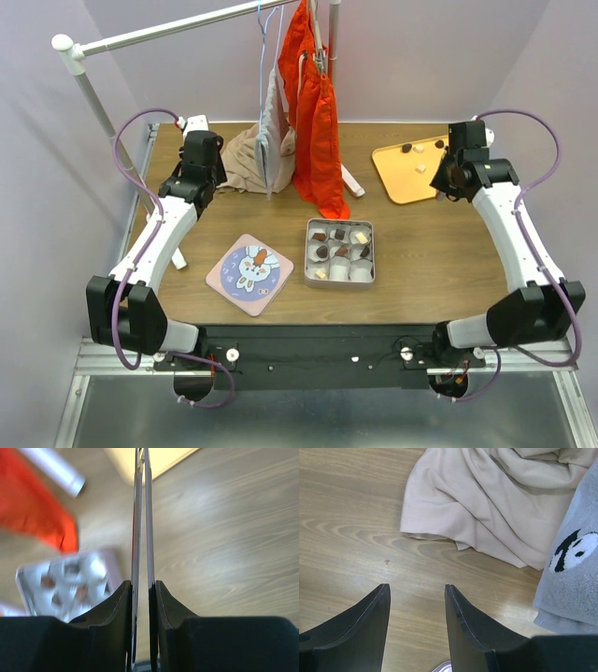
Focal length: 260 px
**Find the depth of the point at x=486, y=570.**
The point at x=486, y=570 sits about 36.4cm away.

**how far away is the beige cloth at x=499, y=483 from the camera in this shot**
The beige cloth at x=499, y=483 sits about 34.9cm away.

**Does the point at x=449, y=610 lie farther from the camera than the point at x=453, y=573? Return a boolean.**
False

**please estimate depth for the point at x=359, y=473**
36.2cm, roughly.

**Find the depth of the point at x=453, y=560.**
Maybe 36.1cm.

